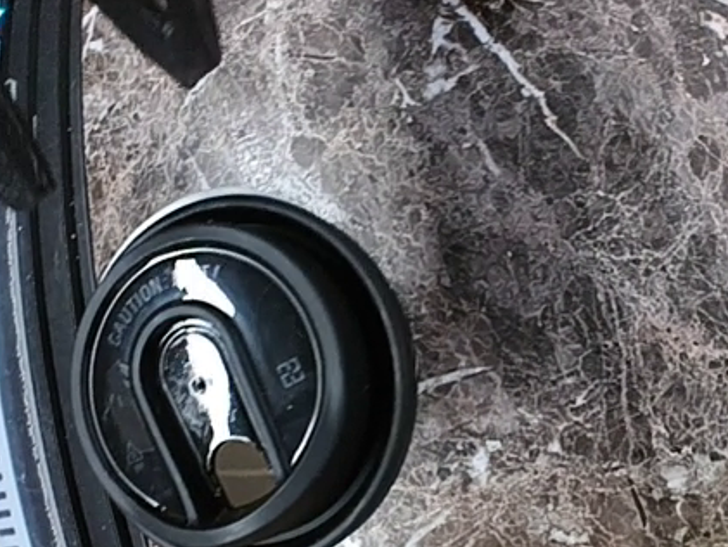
Operator: By what amount is pixel x=692, y=21 deeper than pixel x=187, y=7? (in inches) Return JSON.
Robot: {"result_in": 3.8}
Operator: How far from the camera would you say pixel x=229, y=402 is? (in inches) Return JSON.
Robot: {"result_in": 4.7}
Operator: Compute the depth of pixel x=657, y=116 in camera coordinates. (in inches) Return JSON.
Robot: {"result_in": 8.9}
